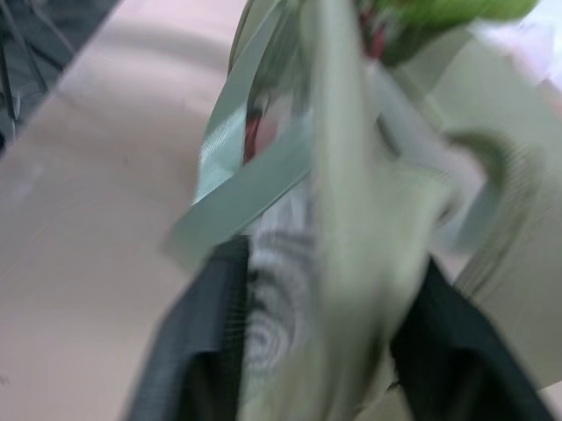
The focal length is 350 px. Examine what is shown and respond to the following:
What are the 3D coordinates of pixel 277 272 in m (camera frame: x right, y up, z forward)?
(0.000, -0.016, 0.089)

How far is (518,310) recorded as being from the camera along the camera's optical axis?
0.256 ft

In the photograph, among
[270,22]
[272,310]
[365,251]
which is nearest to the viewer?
[365,251]

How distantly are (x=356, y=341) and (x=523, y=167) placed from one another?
5.8 cm

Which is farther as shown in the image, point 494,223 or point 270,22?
point 270,22

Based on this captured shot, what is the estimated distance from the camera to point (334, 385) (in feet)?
0.217

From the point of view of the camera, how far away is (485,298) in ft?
0.261

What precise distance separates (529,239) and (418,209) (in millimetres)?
28

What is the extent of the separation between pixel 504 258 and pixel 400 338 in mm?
32

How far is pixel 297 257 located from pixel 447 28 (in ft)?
0.324

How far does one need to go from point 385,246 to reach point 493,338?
25 mm

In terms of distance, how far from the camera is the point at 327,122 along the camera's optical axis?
2.82 inches

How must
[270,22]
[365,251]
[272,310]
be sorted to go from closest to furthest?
[365,251] → [272,310] → [270,22]

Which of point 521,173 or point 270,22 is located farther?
point 270,22

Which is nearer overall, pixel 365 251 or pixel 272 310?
pixel 365 251

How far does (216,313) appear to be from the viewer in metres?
0.063

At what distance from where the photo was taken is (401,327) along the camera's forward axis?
0.217 feet

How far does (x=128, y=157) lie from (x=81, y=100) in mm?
86

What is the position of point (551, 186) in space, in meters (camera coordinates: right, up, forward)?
(0.060, 0.005, 0.075)

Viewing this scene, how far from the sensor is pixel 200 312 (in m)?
0.063

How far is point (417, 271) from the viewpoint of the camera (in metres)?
0.064

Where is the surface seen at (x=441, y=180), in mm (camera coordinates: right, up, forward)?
(36, 7, 75)

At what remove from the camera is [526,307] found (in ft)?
0.254
